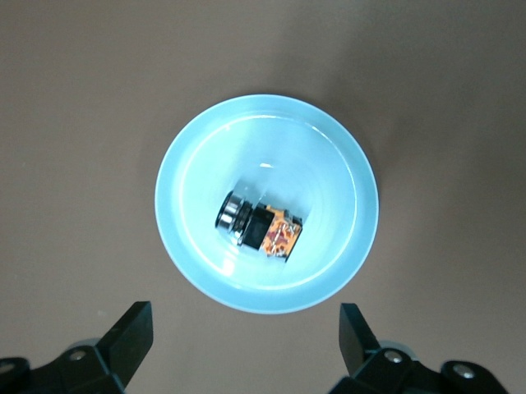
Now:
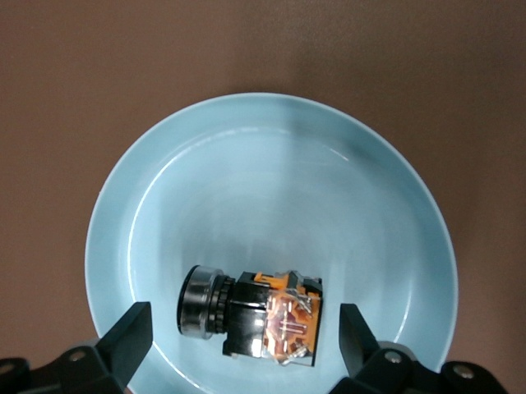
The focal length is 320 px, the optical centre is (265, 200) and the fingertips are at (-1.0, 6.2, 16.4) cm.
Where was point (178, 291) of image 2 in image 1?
[220, 204]
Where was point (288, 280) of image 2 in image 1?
[283, 213]
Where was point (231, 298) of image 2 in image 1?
[249, 215]
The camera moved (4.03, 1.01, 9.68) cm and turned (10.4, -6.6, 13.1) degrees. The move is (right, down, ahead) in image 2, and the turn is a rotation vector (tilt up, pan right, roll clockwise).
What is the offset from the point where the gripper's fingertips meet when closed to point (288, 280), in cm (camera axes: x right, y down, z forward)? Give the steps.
In image 1: (283, 213)
Lens distortion: small
Without the rotation = (283, 213) rotated by (-10.4, 6.6, -13.1) degrees = (330, 263)
Shift in x = 330 - 288 = 42 px
Pixels from centre = 330 - 265 = 65 px
Depth = (focal length · move right - pixels from centre · move ahead) / shift = (320 · 4.03 - 65 · 9.68) / 42 = (1289.6 - 629.2) / 42 = 660.4 / 42 = 15.7 cm
Right of the camera = (x - centre x) · depth / focal length = (288 - 265) · 15.7 / 320 = 1.1 cm
Down from the camera = (y - centre y) · depth / focal length = (280 - 200) · 15.7 / 320 = 3.9 cm
From the fingertips = (right, down, depth) - fingertips = (1.1, 3.9, 15.7) - (-1.0, 6.2, 16.4) = (2.1, -2.3, -0.7) cm
Would the fingertips close on that exact spot? no
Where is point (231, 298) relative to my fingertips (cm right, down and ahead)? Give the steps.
In image 1: (249, 215)
Lens distortion: small
Without the rotation = (249, 215) rotated by (-10.4, 6.6, -13.1) degrees = (296, 273)
Shift in x = 296 - 231 = 65 px
Pixels from centre = 296 - 265 = 31 px
Depth = (focal length · move right - pixels from centre · move ahead) / shift = (320 · 4.03 - 31 · 9.68) / 65 = (1289.6 - 300.08) / 65 = 989.52 / 65 = 15.2 cm
Right of the camera = (x - centre x) · depth / focal length = (231 - 265) · 15.2 / 320 = -1.6 cm
Down from the camera = (y - centre y) · depth / focal length = (298 - 200) · 15.2 / 320 = 4.7 cm
From the fingertips = (right, down, depth) - fingertips = (-1.6, 4.7, 15.2) - (-1.0, 6.2, 16.4) = (-0.6, -1.5, -1.2) cm
Would the fingertips close on that exact spot? maybe
